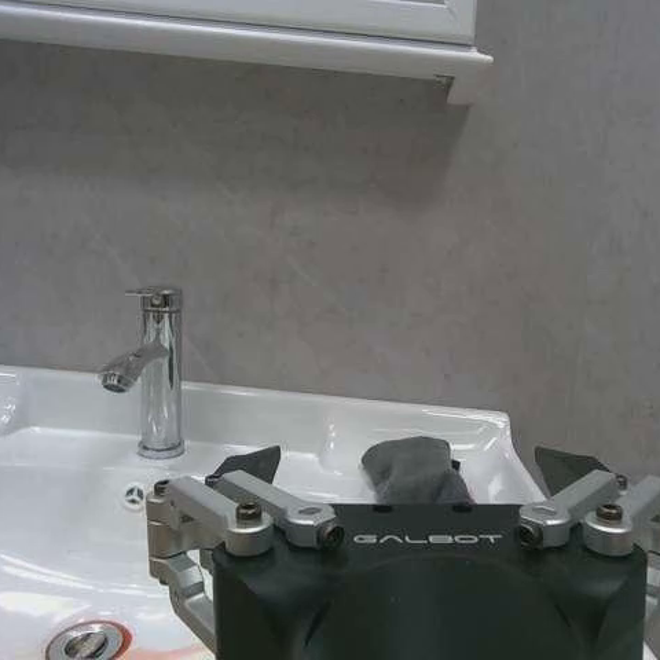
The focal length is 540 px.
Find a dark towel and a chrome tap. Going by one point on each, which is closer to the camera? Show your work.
Dark towel: at (414, 473), depth ≈ 50.2 cm
Chrome tap: at (158, 370), depth ≈ 56.6 cm
Depths: 50.2 < 56.6
Answer: dark towel
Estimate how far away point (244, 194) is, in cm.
62.5
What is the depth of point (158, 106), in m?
0.61
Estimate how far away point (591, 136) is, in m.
0.62
